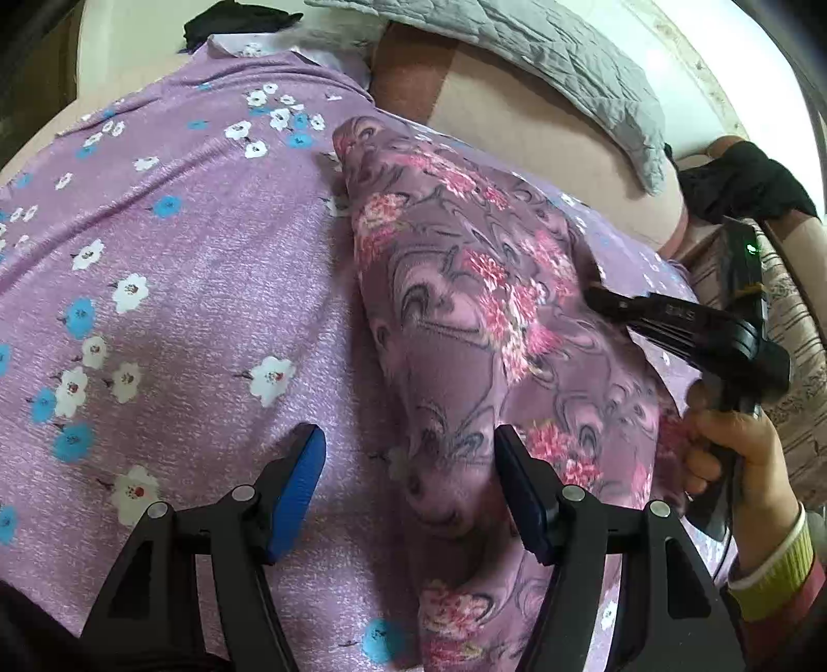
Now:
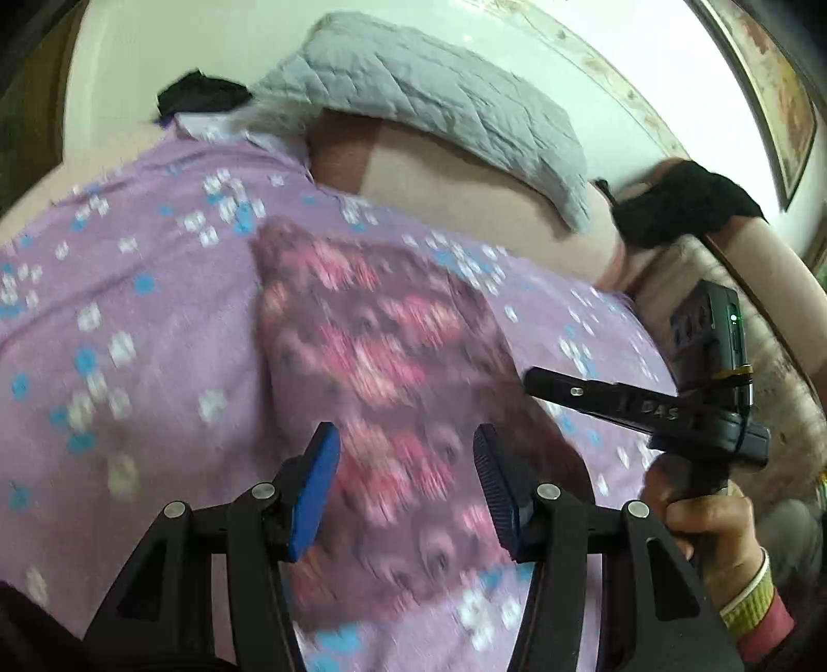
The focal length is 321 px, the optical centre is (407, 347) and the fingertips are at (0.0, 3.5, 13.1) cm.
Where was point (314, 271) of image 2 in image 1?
[432, 173]
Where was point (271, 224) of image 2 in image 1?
[350, 123]
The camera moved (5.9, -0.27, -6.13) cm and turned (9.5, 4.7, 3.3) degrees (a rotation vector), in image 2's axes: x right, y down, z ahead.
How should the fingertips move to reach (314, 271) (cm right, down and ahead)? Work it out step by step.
Match in image 1: (432, 173)
Lens distortion: noticeable, but triangulation still works here
Corrected for the turn = (432, 173) rotated by (-9.5, -4.7, -3.3) degrees = (397, 237)
Disparity in x = 397 - 314 = 83 px
Pixels from centre = 397 - 407 = -10 px
Depth = (focal length × move right - pixels from centre × move ahead) / disparity = (321 × 5.9 - (-10) × (-6.13)) / 83 = (1893.9 - 61.3) / 83 = 1832.6 / 83 = 22.1 cm
Right of the camera ≈ -6.7 cm
Down from the camera ≈ -5.5 cm
From the fingertips = (right, down, depth) - fingertips = (-6.7, -5.5, 22.1) - (0.0, 3.5, 13.1) = (-6.7, -9.0, 9.0) cm
Would closing now pinch that exact spot? no
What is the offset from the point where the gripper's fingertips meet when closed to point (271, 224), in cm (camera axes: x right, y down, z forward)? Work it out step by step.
Match in image 1: (350, 123)
Lens distortion: too large to triangulate
Depth by eye ≈ 26.3 cm
Right of the camera ≈ -12.7 cm
Down from the camera ≈ -11.4 cm
From the fingertips = (right, down, depth) - fingertips = (-12.7, -11.4, 26.3) - (0.0, 3.5, 13.1) = (-12.7, -14.9, 13.2) cm
Would closing now pinch that exact spot? no
